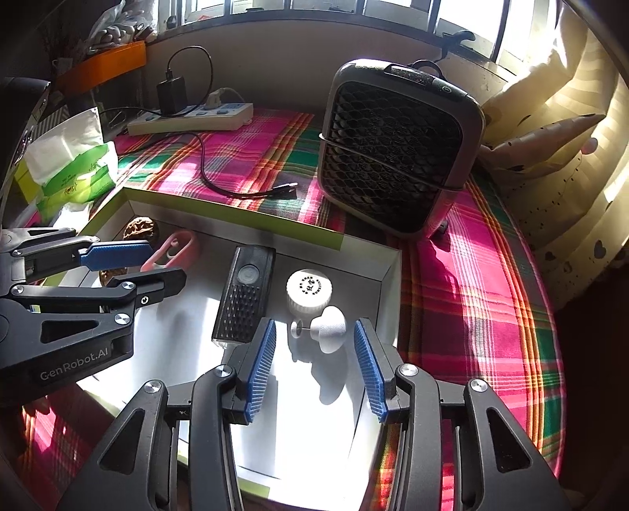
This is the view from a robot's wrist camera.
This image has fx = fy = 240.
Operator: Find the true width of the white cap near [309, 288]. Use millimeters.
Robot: 26 mm
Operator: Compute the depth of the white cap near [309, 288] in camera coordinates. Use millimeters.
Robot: 140 mm
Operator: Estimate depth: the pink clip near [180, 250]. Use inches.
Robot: 5.8 in
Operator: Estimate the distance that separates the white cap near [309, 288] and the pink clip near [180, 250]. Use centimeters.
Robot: 9.1 cm
